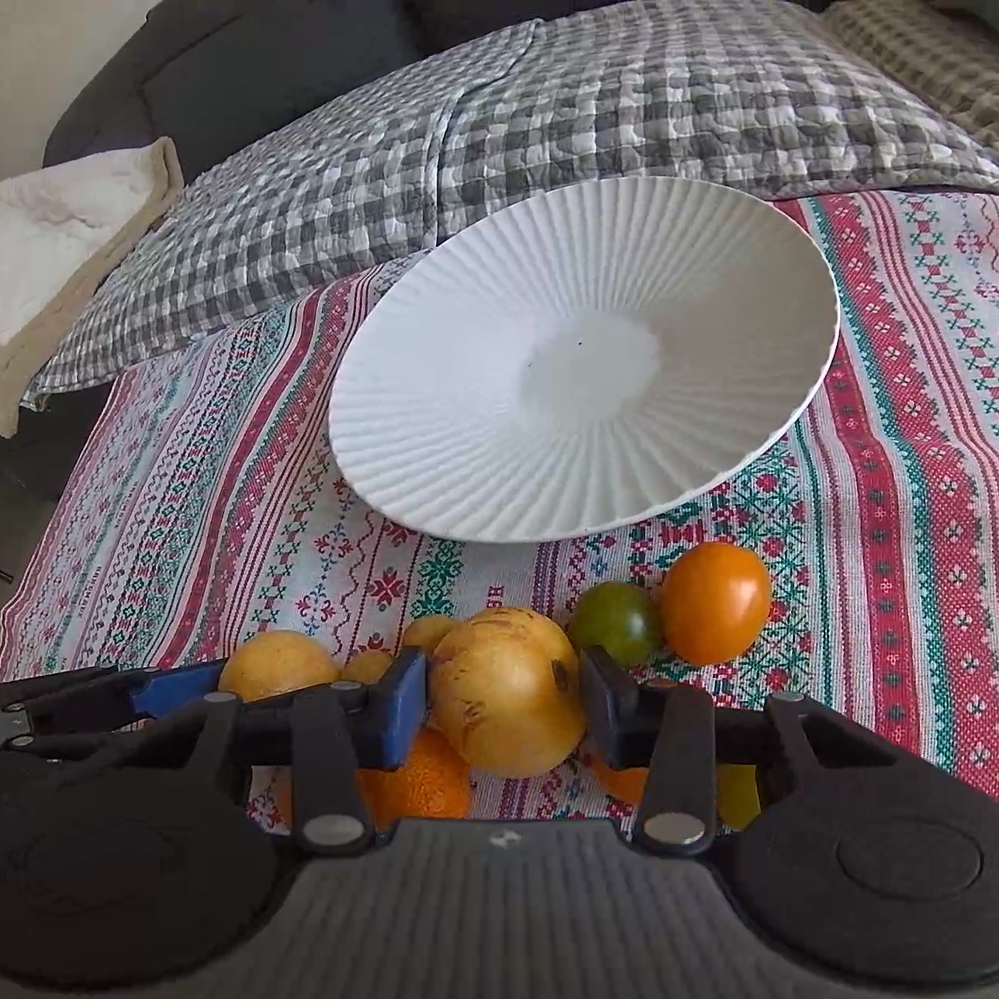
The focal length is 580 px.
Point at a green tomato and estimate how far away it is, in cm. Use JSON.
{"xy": [617, 614], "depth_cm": 16.4}
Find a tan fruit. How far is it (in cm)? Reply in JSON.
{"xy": [272, 663], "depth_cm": 18.2}
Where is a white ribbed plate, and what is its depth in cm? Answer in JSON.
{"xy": [604, 348], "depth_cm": 24.3}
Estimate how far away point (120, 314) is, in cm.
51.5
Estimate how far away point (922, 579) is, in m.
0.145
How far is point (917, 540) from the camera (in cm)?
14.9
